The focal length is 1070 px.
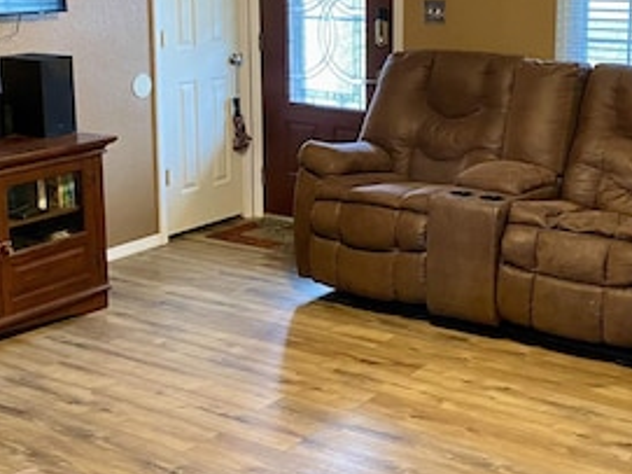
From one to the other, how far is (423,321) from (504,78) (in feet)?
3.91

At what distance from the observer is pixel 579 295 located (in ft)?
13.4

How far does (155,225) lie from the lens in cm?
576

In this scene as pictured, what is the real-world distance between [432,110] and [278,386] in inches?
67.2

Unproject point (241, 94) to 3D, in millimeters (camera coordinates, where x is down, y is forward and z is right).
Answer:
(-816, 6103, -424)

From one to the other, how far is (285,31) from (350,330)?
2.08m

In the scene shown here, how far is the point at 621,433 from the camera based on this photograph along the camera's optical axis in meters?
3.49

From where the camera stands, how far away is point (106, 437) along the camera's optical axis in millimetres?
3594

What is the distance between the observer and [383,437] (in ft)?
11.6

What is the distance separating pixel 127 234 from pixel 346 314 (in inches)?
58.6

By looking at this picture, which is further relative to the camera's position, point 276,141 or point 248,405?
point 276,141

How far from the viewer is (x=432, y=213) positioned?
4.41 metres

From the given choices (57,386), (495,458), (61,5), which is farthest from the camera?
(61,5)

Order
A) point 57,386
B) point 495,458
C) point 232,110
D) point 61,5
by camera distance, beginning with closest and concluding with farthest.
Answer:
point 495,458, point 57,386, point 61,5, point 232,110

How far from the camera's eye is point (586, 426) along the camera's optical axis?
3.55m

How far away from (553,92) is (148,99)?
2138 mm

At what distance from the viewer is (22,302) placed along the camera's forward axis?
4.49m

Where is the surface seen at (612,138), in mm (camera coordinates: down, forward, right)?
(-419, 4485, 1275)

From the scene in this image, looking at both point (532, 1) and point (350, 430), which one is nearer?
point (350, 430)

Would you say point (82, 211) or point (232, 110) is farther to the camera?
point (232, 110)

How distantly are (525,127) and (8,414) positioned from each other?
242 centimetres

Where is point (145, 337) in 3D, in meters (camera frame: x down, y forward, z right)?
(0.40, 4.46, -0.68)

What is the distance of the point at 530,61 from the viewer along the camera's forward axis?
4750 mm
